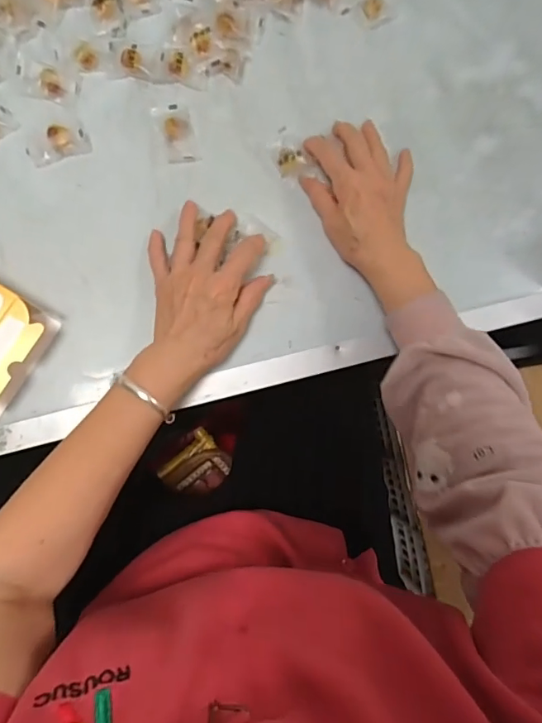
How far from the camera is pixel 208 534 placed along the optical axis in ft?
1.438

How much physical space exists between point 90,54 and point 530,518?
1.751ft

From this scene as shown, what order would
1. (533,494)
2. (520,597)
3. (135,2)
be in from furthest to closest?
(135,2) → (533,494) → (520,597)

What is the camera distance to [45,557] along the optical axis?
0.310m

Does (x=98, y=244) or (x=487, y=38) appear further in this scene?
(x=487, y=38)

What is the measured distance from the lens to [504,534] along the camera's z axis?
0.947 feet

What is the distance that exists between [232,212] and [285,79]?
15.0cm

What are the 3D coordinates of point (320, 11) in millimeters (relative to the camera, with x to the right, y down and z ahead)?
(51, -354, 480)

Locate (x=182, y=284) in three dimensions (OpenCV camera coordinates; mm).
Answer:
(-76, -65, 405)

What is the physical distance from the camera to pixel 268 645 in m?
0.260

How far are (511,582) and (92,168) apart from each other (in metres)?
0.468

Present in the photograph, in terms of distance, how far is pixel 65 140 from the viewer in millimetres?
435

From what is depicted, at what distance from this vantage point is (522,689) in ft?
0.701

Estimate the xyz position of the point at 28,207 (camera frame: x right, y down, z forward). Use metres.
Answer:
(-0.225, -0.143, 0.439)

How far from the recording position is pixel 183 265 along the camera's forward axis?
41.3 cm

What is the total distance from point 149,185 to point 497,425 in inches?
14.41

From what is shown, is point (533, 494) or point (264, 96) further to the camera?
point (264, 96)

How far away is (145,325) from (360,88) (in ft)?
1.047

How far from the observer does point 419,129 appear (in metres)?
0.475

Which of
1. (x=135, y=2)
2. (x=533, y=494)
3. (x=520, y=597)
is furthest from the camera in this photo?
(x=135, y=2)

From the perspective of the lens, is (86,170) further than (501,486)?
Yes

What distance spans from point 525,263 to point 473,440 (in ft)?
0.713

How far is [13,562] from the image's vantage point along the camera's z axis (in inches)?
11.73
